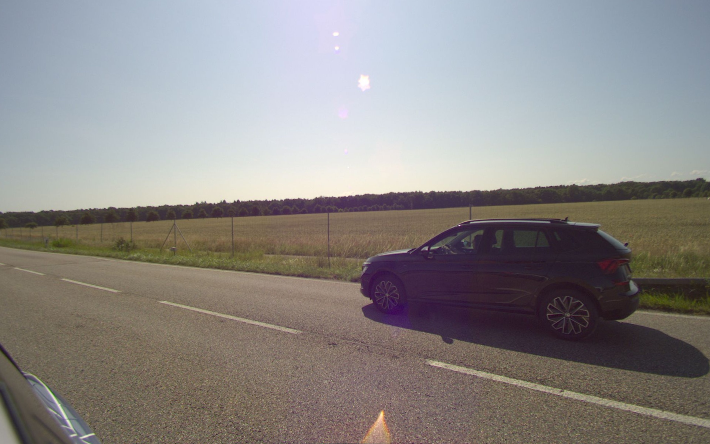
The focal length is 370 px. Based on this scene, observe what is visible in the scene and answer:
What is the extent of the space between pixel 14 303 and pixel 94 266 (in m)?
10.3

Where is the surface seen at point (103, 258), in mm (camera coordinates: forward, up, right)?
(22055, -2171, -14683)

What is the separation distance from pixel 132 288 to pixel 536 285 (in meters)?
10.7

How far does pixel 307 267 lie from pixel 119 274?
7712mm

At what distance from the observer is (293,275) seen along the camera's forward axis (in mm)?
11255

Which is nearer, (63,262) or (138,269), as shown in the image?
(138,269)

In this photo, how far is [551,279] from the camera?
4713 mm

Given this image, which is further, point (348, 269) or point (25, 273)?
point (25, 273)

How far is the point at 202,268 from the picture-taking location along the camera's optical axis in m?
14.3

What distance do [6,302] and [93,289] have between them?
1917 mm

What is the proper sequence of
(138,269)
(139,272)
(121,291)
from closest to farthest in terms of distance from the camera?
(121,291) → (139,272) → (138,269)

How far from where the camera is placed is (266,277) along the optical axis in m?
11.7

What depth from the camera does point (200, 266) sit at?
14724 millimetres

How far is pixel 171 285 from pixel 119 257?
14.2 meters

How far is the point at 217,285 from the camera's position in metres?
10.8

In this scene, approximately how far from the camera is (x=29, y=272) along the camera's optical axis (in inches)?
641

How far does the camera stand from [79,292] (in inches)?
401

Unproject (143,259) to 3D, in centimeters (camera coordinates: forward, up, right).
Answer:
(2081, -214, -1163)

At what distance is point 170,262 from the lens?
16886 mm

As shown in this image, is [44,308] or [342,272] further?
[342,272]

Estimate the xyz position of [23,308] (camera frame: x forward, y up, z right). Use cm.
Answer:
(828, -190, -731)

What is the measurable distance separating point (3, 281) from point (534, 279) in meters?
17.2

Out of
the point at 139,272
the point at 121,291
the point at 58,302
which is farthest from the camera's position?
the point at 139,272
